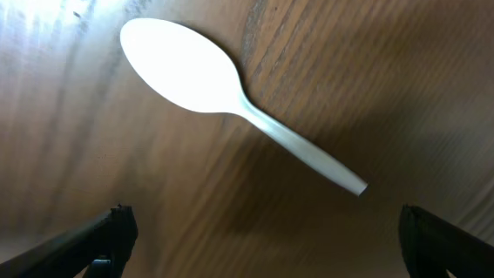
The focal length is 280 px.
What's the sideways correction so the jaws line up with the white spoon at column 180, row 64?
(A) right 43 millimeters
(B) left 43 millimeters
B
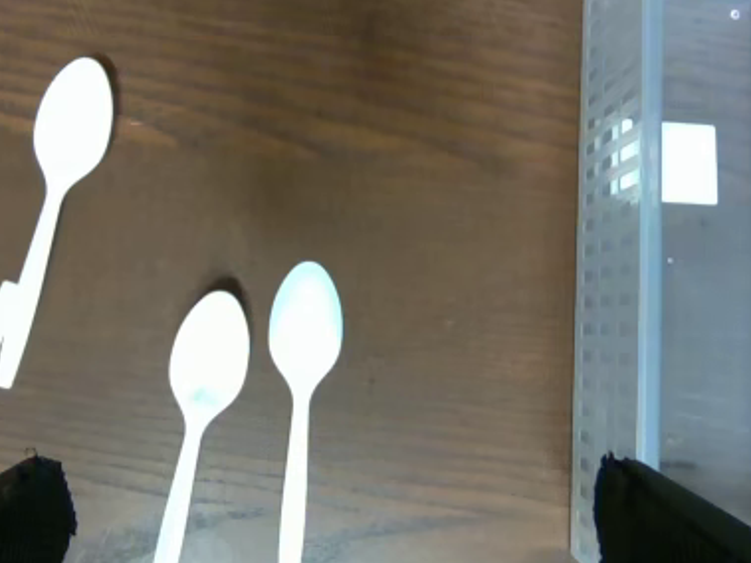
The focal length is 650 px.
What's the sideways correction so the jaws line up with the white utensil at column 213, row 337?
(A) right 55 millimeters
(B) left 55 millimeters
B
